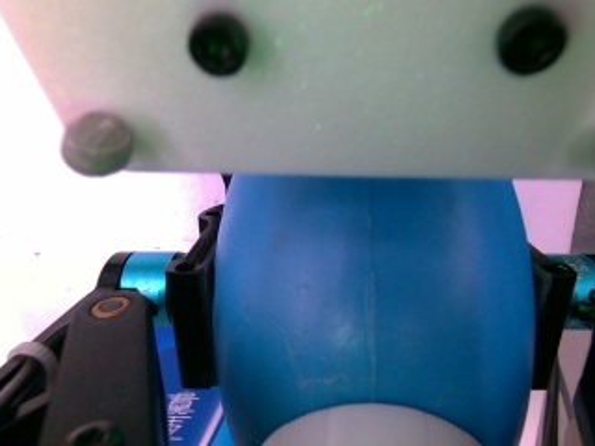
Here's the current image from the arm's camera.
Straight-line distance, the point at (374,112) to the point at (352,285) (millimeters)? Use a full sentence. Going straight from the point at (374,112) to the point at (352,285) covers 29 millimeters.
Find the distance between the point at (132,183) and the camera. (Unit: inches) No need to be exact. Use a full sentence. Along the camera's viewing axis, the point at (132,183) is 12 inches out.
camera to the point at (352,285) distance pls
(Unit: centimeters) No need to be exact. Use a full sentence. The point at (352,285) appears at a camera distance of 6 centimeters.
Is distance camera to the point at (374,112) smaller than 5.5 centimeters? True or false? True.
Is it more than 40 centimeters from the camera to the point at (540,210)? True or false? False.
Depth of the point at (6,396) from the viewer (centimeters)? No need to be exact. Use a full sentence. From the viewpoint of this photo, the point at (6,396) is 6 centimeters away.
